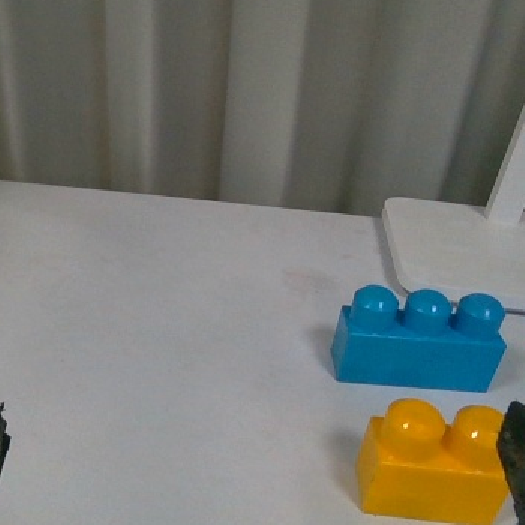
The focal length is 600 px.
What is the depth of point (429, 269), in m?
0.47
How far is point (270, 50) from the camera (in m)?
0.56
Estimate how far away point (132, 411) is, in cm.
34.7
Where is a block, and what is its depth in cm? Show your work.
Position in the image: (428, 345)
Edge pixels: (416, 386), (423, 290)
Size in the image = sqrt((423 - 416)**2 + (386 - 290)**2) = 96 px
Real size ~ 6.1 cm
Distance from the camera = focal length * real size / size in the image = 600 * 6.1 / 96 = 38.1 cm
